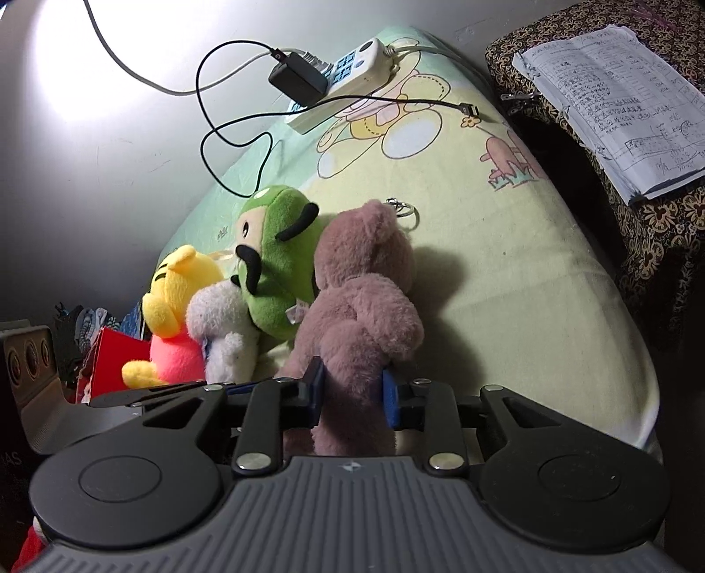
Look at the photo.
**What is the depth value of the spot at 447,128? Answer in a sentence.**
It's 0.254 m away.

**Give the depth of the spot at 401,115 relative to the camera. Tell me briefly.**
Approximately 0.303 m.

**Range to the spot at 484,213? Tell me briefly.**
0.203 m or so.

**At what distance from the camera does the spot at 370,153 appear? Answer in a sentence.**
Its depth is about 0.312 m.

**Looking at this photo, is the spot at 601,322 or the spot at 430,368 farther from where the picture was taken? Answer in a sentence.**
I'd go with the spot at 430,368.

